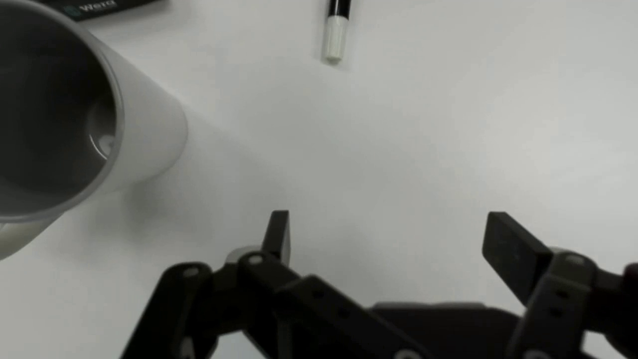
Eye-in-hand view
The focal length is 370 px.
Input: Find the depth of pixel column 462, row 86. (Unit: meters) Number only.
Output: 0.286
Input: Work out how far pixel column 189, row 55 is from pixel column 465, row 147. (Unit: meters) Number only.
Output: 0.220
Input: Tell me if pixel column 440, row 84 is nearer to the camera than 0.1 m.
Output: No.
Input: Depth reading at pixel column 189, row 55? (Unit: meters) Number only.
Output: 0.261
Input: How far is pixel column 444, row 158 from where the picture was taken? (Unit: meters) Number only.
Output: 0.290
